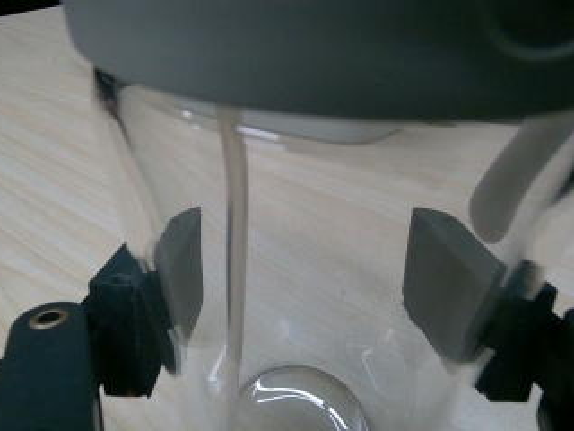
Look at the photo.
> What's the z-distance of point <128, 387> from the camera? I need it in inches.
2.8 inches
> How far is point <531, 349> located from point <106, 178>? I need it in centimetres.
21.2 centimetres
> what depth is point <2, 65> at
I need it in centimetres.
36.3 centimetres
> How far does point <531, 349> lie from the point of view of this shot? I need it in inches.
3.0 inches
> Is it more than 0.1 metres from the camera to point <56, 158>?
yes
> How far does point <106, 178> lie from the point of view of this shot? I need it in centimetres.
21.8 centimetres
